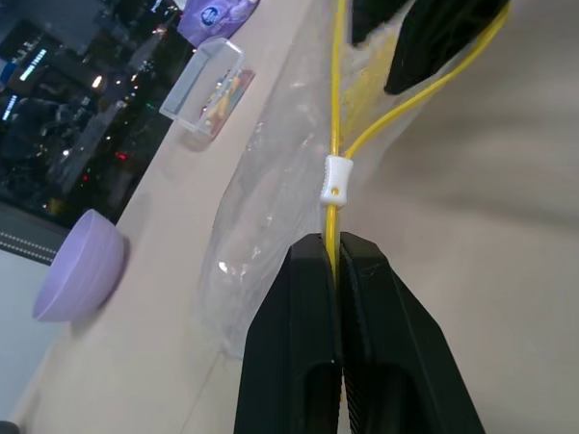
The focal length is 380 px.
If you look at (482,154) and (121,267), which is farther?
(121,267)

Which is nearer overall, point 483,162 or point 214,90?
point 483,162

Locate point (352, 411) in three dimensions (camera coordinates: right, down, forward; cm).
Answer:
(1.1, 3.5, 6.9)

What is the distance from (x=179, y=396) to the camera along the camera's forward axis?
9.17 inches

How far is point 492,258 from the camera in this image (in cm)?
12.8

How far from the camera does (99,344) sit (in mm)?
383

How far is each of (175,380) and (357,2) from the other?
233mm

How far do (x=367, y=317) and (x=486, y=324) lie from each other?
0.248 feet

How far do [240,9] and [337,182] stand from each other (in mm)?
548

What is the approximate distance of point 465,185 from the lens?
14.8cm

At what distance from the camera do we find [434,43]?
4.25 inches

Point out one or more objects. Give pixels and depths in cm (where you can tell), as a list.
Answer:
- small clear box [207, 83]
- small white slider [336, 178]: 9.2 cm
- purple bowl [79, 280]: 40.0 cm

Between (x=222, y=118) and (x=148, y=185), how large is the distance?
177 mm

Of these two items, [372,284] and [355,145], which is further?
[355,145]

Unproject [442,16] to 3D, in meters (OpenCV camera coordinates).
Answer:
(0.042, -0.055, 0.102)

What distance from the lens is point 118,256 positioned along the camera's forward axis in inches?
16.65

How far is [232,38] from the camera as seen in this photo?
0.611 meters

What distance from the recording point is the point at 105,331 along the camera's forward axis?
0.388 metres
